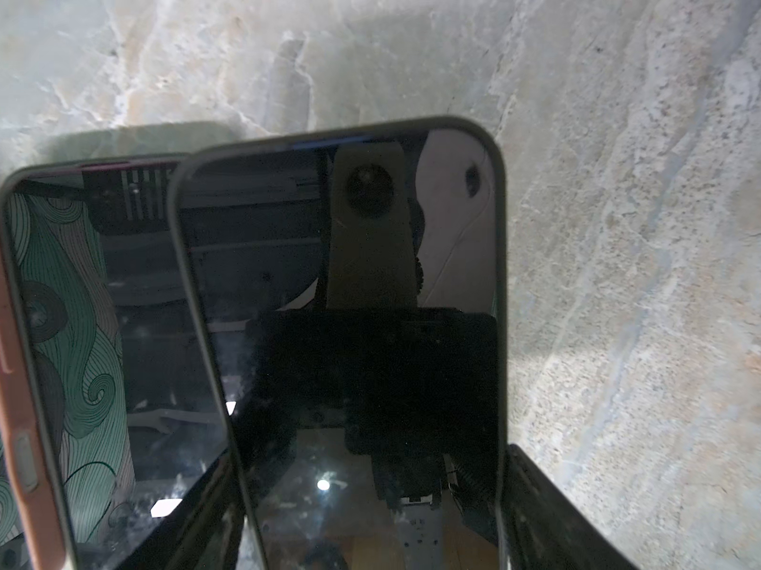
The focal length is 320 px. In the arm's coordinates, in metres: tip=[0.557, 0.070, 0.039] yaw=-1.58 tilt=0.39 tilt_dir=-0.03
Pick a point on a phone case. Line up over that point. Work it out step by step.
Phone case: pixel (11, 375)
Where the gripper would land: (366, 415)
Gap right in the picture ≈ -0.126 m
Gap up in the picture ≈ 0.018 m
Picture right, in the arm's axes = (cos(yaw), sin(yaw)) = (cos(-1.58), sin(-1.58)) = (-0.009, -1.000)
Picture up, in the arm's axes = (-sin(yaw), cos(yaw)) = (1.000, -0.009)
Move = gap right * picture right + gap up * picture up = -0.126 * (-0.009, -1.000) + 0.018 * (1.000, -0.009) = (0.019, 0.126) m
Target = tip + move = (0.557, 0.070) + (0.019, 0.126) = (0.576, 0.196) m
Distance to move = sqrt(0.019^2 + 0.126^2) = 0.127 m
Lined up before moving (within 0.02 m)? 0.127 >= 0.02, so no
